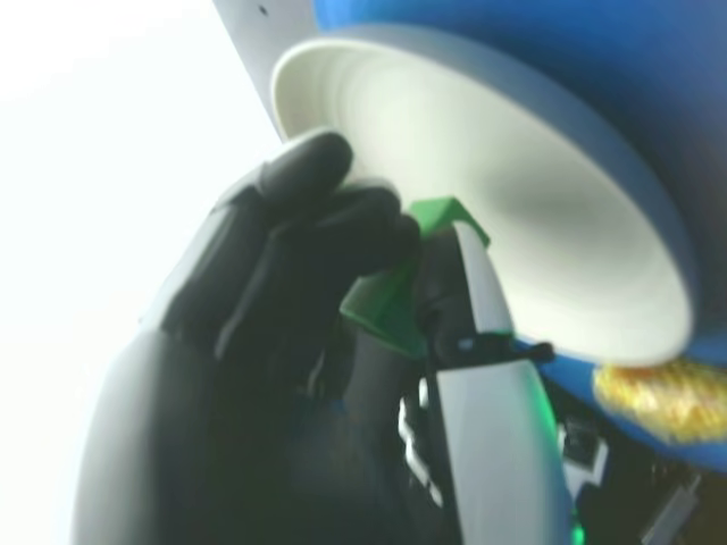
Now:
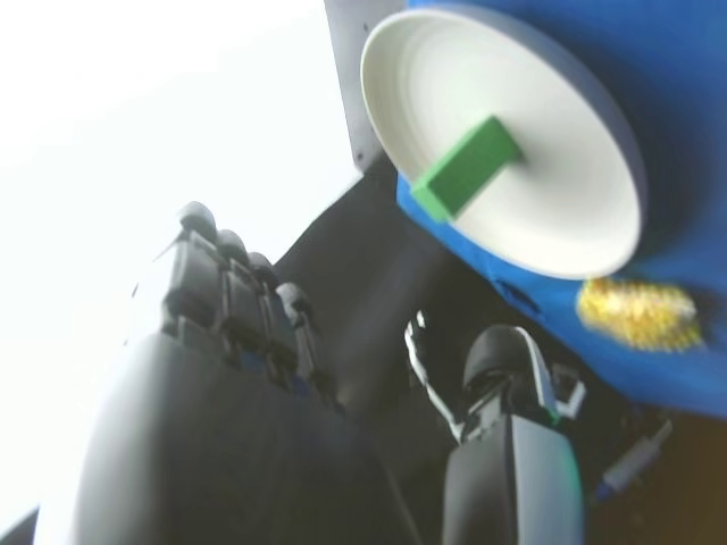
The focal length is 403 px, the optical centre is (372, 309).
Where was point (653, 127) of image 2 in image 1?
[687, 180]
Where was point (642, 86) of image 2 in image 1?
[668, 130]
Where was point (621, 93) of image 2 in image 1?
[636, 139]
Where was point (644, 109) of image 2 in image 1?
[672, 158]
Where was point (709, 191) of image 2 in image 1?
out of view
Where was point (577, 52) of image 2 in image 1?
[568, 91]
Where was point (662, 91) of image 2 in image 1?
[701, 134]
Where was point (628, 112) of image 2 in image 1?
[648, 162]
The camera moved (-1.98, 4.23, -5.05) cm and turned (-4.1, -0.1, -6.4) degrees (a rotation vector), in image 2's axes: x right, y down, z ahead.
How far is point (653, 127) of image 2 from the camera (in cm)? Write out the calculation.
Same point in image 1: (687, 180)
Lens distortion: too large to triangulate
Depth ≈ 16.8 cm
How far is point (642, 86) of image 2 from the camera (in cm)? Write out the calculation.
Same point in image 1: (668, 130)
Lens distortion: too large to triangulate
Depth ≈ 15.7 cm
